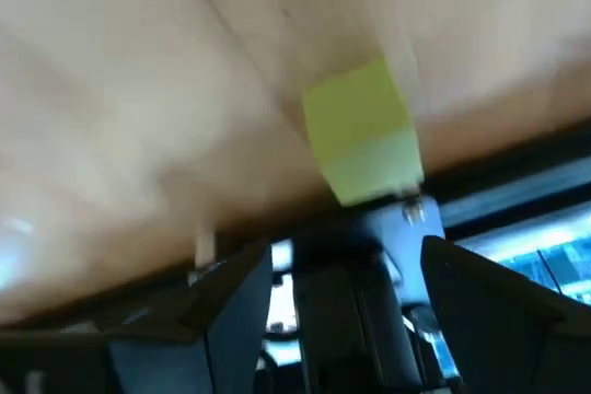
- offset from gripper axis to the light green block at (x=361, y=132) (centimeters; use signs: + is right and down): 0.4, -3.7
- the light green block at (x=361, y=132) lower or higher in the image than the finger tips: higher
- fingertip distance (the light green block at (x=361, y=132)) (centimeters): 3.8
